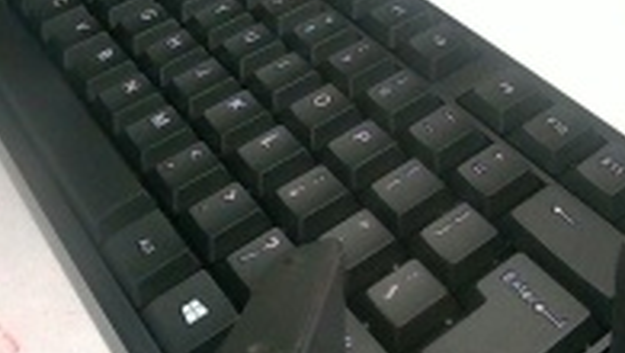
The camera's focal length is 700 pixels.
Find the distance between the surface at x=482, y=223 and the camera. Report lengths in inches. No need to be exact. 6 inches
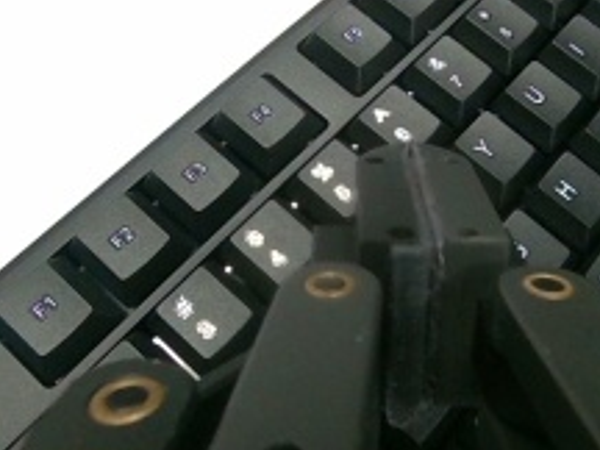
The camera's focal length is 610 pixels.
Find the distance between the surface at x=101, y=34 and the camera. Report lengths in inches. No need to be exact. 6 inches
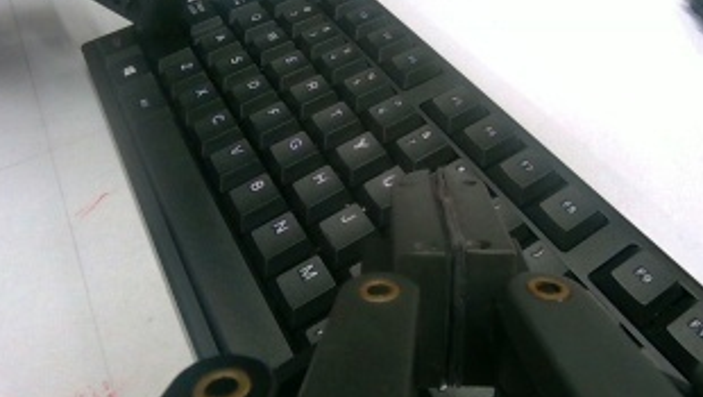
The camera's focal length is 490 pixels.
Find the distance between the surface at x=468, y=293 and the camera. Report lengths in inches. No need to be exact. 3 inches
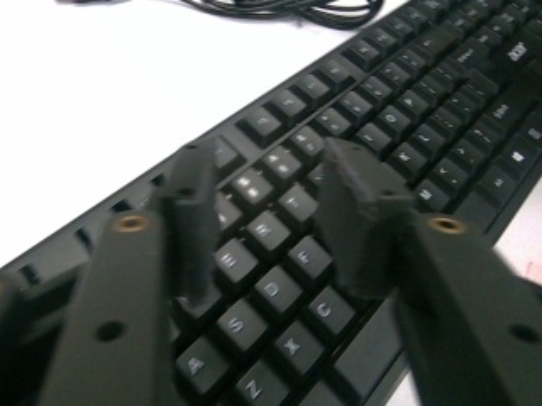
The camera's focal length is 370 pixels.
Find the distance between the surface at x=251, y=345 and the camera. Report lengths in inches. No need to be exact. 5 inches
